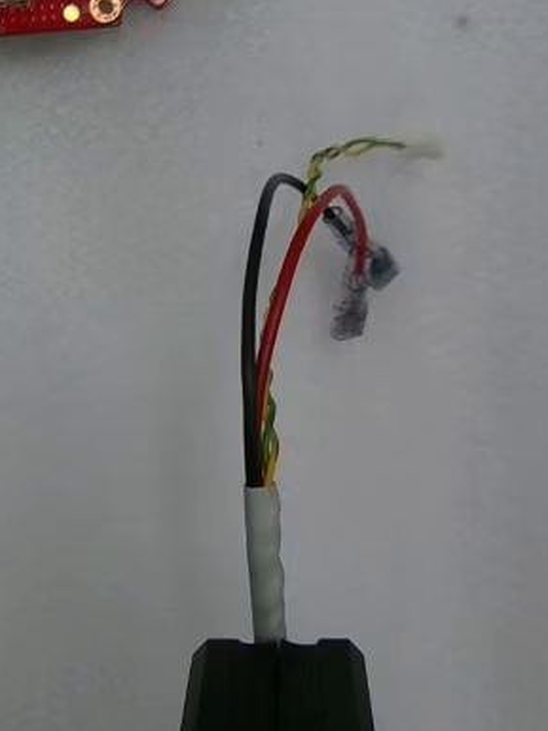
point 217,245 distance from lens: 16.7 cm.
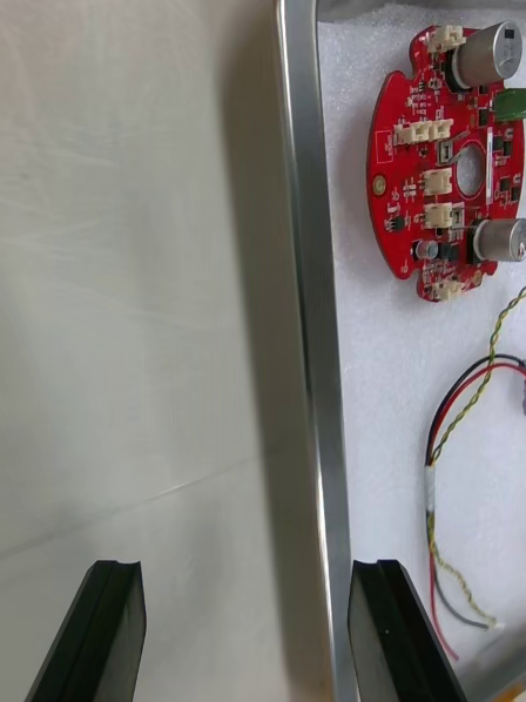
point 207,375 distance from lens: 15.9 cm.
